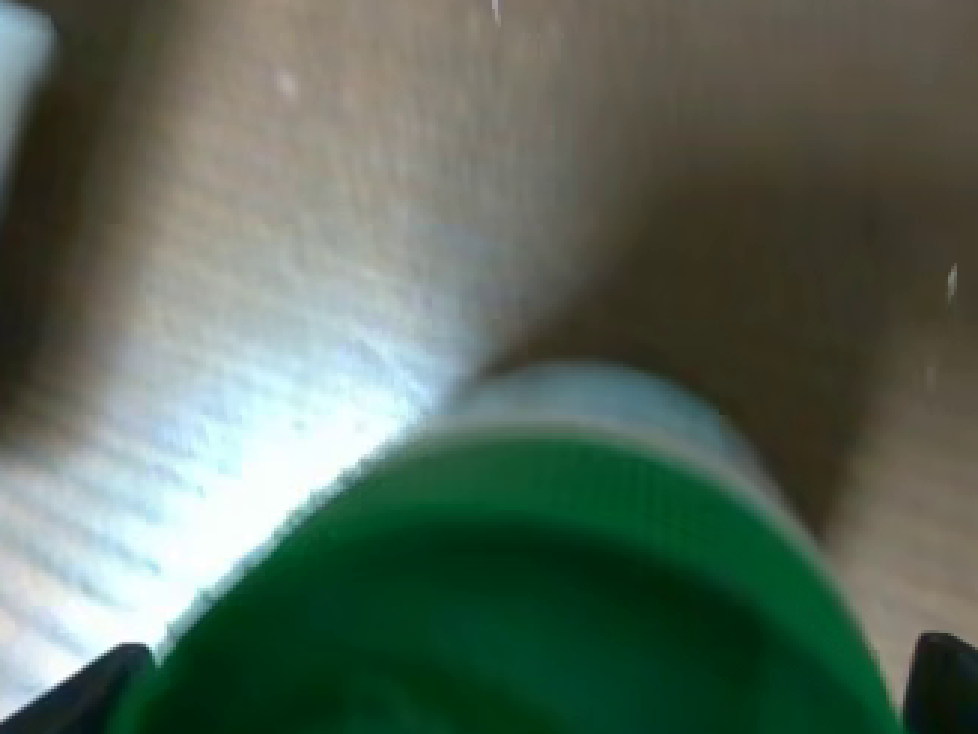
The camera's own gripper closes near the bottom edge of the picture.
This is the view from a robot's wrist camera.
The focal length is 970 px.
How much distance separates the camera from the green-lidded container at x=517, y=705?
approx. 7.0 cm
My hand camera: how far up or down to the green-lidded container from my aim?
2.0 cm up
